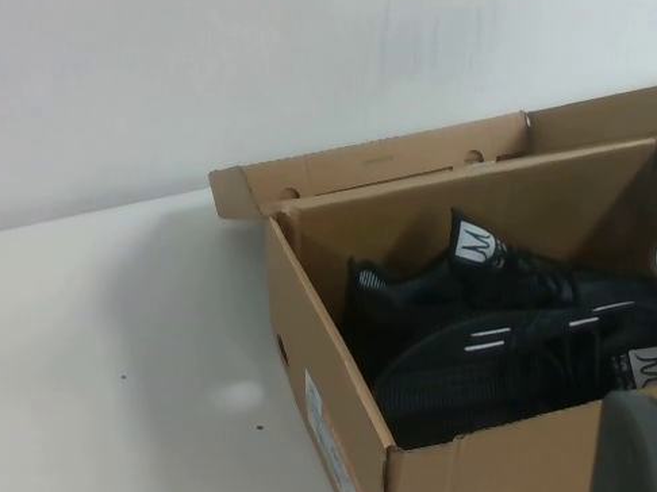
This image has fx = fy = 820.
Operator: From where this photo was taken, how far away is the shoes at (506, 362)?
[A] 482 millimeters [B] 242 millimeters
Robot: [A]
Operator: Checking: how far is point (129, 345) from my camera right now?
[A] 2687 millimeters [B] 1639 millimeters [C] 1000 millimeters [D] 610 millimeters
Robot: [D]
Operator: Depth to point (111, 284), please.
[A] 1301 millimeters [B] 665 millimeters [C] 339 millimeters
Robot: [B]
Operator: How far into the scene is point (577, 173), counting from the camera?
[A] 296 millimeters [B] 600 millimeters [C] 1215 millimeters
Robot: [B]
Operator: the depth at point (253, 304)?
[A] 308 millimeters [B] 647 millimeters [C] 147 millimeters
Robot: [B]
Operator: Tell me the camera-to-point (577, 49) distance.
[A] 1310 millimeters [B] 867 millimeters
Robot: [B]
